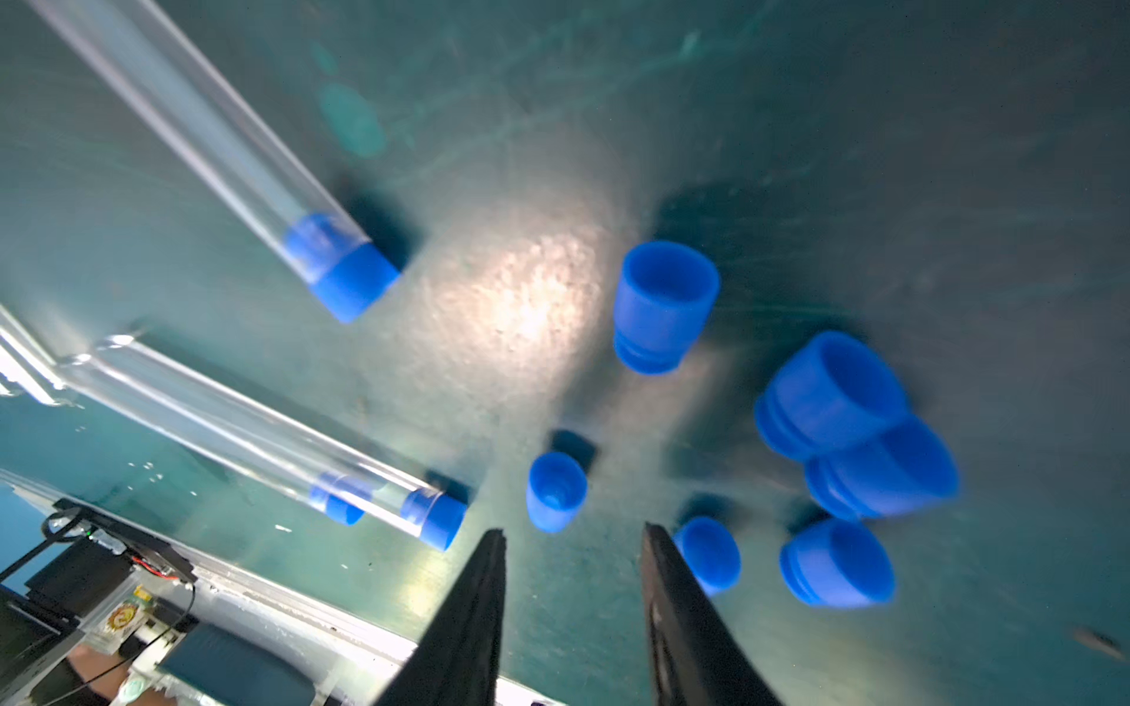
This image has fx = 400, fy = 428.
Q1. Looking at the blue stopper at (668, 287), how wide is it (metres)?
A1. 0.013

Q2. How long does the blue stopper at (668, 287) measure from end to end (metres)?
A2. 0.020

